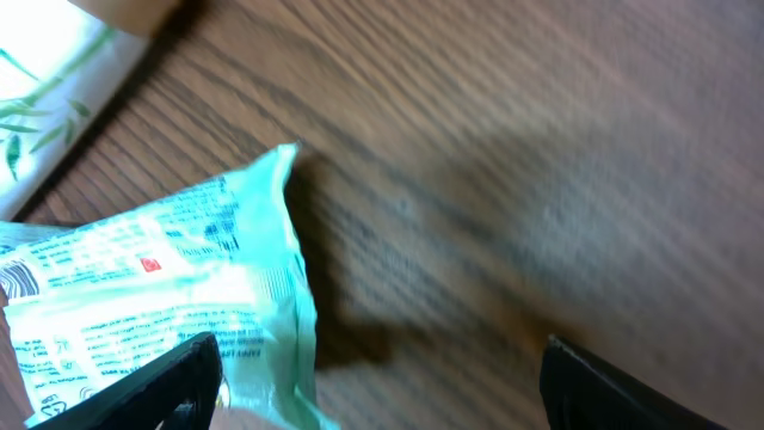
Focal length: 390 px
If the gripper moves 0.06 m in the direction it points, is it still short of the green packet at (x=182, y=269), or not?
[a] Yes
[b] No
[b] No
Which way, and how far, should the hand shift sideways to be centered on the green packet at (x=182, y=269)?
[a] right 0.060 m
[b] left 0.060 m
[b] left 0.060 m
